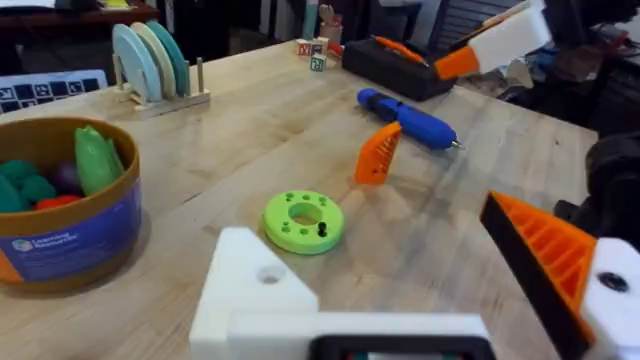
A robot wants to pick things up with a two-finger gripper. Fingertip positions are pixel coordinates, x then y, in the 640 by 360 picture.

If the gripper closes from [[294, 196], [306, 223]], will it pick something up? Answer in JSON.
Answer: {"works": true}

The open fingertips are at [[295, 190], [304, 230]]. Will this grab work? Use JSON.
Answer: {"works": true}

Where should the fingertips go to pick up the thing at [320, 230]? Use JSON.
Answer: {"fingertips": [[302, 221], [308, 266]]}

